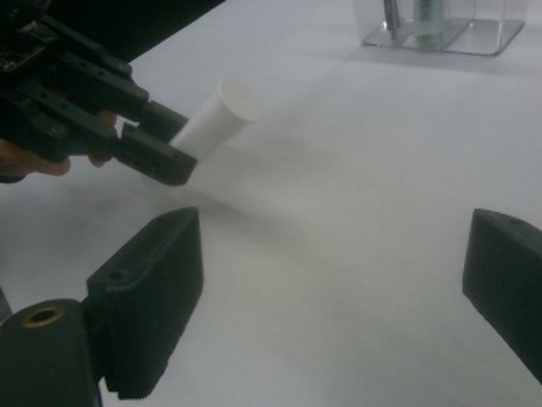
Camera distance of the spot at (265, 297) in centimeters? Leave out the unit. 18.9
Looking from the camera, how much further away is the spot at (358, 156) than the spot at (61, 153) in centimeters? Leave out the unit. 4.5
Depth reading at the spot at (44, 299) in centimeters? Leave out the unit. 24.3
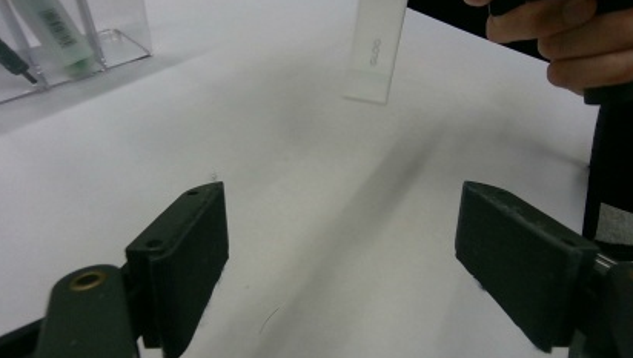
Camera distance of the spot at (590, 17) in centimeters? Leave out the unit. 15.7
Depth reading at the spot at (504, 251) in centimeters? Leave out the unit. 8.2
